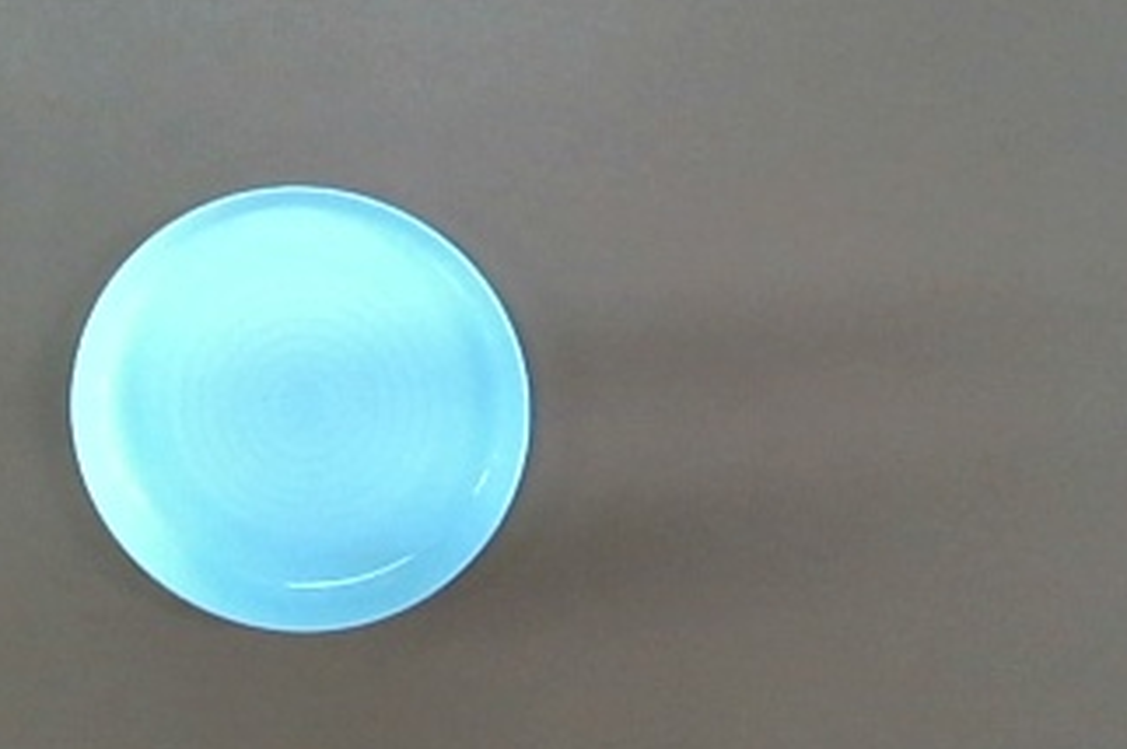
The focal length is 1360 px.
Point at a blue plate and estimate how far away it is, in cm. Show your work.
Position in the image: (302, 407)
Opposite edges: (140, 248), (461, 570)
Apparent size = √((461 − 140)² + (570 − 248)²) = 455 px
Actual size ≈ 18.5 cm
Distance = focal length × actual size ÷ apparent size = 1360 × 18.5 ÷ 455 = 55.3 cm
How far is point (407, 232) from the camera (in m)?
0.541
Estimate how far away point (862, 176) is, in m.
0.557
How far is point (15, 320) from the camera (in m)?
0.554
